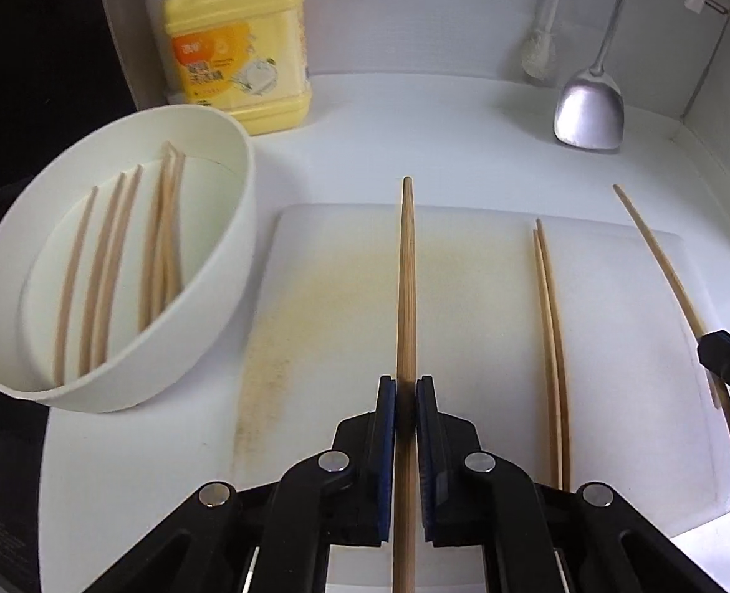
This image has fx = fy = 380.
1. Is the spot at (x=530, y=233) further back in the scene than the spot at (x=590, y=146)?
Nope
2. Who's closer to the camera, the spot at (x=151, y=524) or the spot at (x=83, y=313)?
The spot at (x=151, y=524)
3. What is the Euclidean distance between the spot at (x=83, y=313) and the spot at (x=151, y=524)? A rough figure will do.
Roughly 17cm
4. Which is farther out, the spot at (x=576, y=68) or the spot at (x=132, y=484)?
The spot at (x=576, y=68)
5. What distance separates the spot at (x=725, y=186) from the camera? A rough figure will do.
Roughly 32cm
